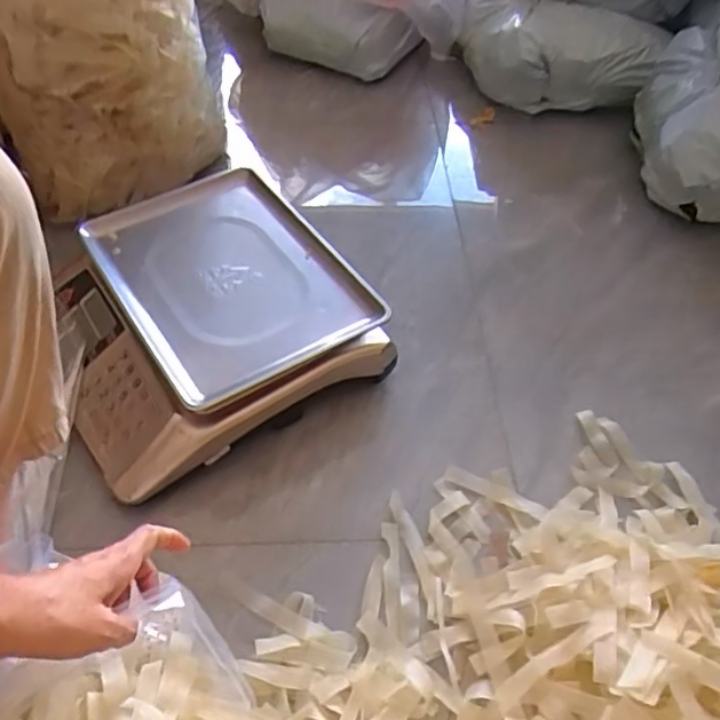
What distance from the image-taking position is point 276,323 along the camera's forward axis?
27.97 inches

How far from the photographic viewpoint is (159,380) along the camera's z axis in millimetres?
684

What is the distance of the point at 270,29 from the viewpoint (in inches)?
48.87

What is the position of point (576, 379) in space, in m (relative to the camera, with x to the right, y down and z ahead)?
(0.255, 0.023, 0.790)

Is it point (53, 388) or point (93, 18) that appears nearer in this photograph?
point (53, 388)

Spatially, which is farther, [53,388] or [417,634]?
[417,634]

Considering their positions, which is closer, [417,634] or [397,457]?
[417,634]

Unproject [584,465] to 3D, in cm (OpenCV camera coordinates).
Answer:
(24.0, 11.3, 71.9)

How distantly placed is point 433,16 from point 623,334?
0.672 m

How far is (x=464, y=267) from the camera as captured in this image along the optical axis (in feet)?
3.019

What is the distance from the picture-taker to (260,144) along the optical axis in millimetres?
1482

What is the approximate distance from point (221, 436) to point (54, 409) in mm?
237

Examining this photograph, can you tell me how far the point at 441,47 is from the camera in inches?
48.10

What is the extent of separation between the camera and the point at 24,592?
36.4 cm

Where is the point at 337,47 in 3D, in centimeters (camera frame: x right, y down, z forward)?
(-4.0, -54.2, 116.1)

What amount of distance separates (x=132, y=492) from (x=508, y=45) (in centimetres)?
81.8

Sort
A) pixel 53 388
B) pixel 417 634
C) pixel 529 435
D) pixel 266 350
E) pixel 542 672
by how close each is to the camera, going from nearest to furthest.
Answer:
pixel 53 388, pixel 542 672, pixel 417 634, pixel 266 350, pixel 529 435

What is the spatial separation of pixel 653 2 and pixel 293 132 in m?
0.683

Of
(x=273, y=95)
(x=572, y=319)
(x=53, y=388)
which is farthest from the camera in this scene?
(x=273, y=95)

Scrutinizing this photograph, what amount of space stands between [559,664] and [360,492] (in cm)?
25.0

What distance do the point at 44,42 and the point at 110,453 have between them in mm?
473

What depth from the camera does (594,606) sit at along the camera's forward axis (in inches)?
23.02

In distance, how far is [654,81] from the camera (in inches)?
38.40
